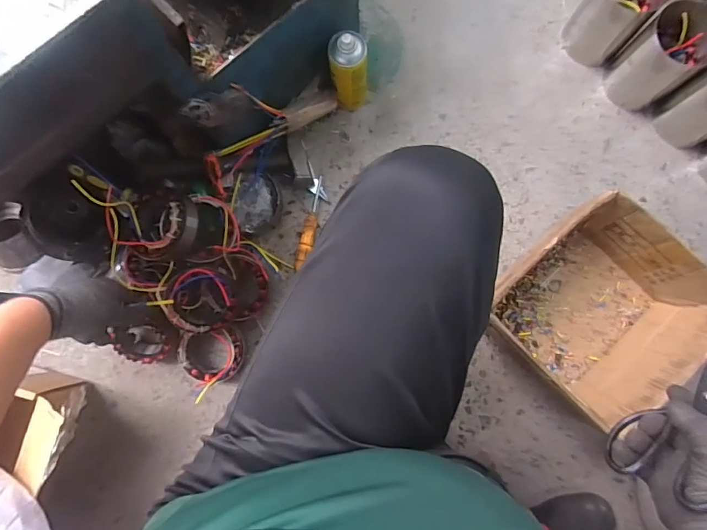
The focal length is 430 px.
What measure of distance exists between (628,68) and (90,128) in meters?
0.88

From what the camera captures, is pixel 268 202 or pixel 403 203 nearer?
pixel 403 203

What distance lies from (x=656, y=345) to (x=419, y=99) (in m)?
0.61

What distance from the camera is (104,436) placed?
79.3 cm

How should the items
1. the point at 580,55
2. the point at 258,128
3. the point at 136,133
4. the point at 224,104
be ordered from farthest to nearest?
1. the point at 580,55
2. the point at 258,128
3. the point at 136,133
4. the point at 224,104

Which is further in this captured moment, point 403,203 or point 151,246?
point 151,246

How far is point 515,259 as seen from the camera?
0.82m

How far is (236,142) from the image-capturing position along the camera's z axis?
73.7 cm

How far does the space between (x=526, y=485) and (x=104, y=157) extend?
94.2 cm

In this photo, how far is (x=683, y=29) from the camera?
2.357 ft

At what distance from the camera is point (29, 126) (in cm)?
45.8

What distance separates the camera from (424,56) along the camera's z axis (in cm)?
85.5

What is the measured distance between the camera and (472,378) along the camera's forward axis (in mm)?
792

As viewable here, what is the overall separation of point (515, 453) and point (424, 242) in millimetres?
611

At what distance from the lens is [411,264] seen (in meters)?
0.33

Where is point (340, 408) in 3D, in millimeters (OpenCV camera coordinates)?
(-10, 119, 354)

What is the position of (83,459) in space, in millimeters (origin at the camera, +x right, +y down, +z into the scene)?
(-482, 348, 789)

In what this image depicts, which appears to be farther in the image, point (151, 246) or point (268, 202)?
point (268, 202)

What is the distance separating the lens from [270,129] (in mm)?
763

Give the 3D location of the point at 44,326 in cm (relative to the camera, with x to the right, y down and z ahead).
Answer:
(-31.8, 6.3, 45.5)

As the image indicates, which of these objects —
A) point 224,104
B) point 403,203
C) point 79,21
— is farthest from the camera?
point 224,104

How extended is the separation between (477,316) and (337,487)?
0.579 feet

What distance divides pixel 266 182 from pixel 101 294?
1.166 ft
